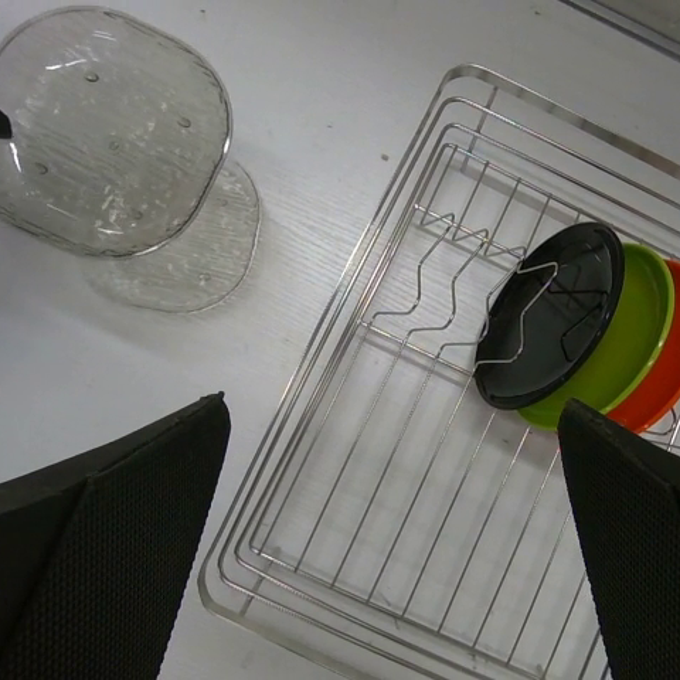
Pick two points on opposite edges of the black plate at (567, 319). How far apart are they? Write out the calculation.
True size ≈ 14.7 cm
Edge pixels: (491, 404), (608, 229)
Size in the image = √((608 - 491)² + (404 - 229)²) = 211 px
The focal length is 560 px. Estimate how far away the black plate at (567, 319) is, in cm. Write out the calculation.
Distance from the camera = focal length · true size / size in the image = 560 · 14.7 / 211 = 39.0 cm
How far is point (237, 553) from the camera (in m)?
0.438
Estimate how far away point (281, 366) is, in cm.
45.9
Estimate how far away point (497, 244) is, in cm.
48.6
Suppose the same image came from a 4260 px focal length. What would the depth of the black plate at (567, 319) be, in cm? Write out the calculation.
Distance from the camera = focal length · true size / size in the image = 4260 · 14.7 / 211 = 296.8 cm
